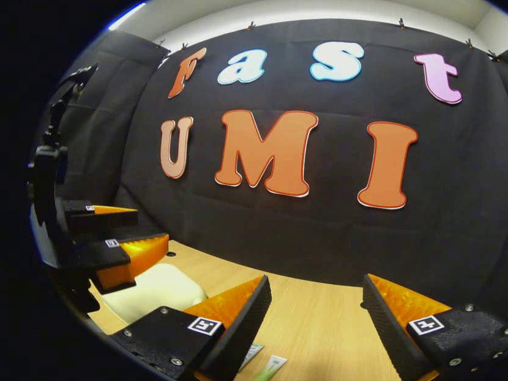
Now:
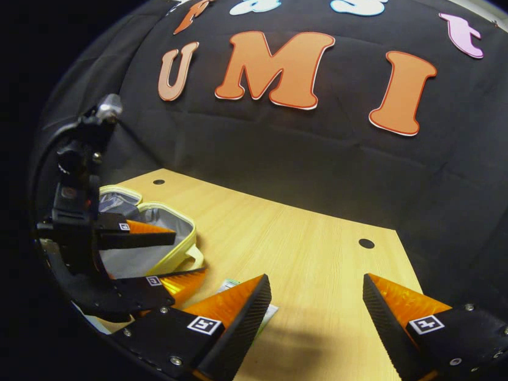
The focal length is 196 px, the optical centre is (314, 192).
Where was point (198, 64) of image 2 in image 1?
[195, 142]
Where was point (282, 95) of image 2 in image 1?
[276, 184]
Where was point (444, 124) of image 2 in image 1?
[429, 188]
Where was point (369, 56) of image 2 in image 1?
[351, 132]
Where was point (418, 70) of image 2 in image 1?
[400, 139]
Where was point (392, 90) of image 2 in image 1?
[377, 166]
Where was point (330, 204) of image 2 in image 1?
[331, 275]
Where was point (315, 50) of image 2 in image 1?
[301, 133]
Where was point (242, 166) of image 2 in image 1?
[247, 245]
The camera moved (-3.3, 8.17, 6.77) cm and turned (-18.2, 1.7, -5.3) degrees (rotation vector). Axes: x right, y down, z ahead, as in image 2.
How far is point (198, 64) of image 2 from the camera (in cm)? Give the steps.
Same point in image 1: (195, 142)
Lens distortion: too large to triangulate
Depth ≈ 46.8 cm
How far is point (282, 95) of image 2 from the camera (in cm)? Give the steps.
Same point in image 1: (276, 184)
Lens distortion: too large to triangulate
Depth ≈ 50.7 cm
